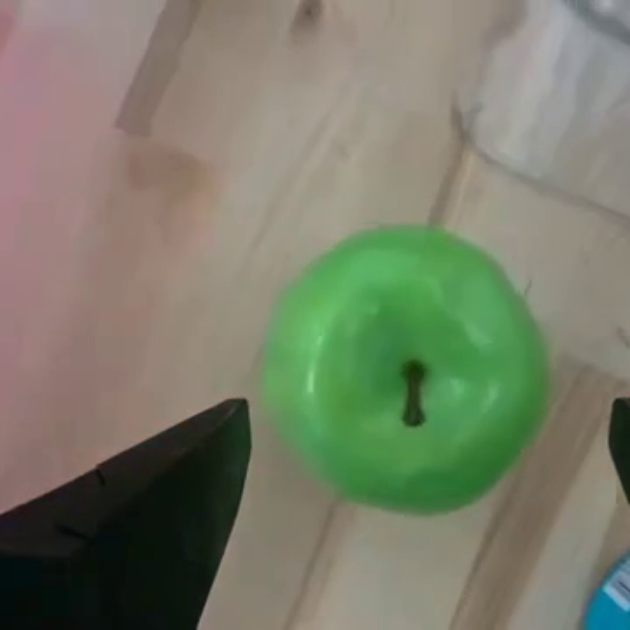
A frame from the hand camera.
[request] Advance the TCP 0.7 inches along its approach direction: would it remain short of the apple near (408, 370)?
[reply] yep
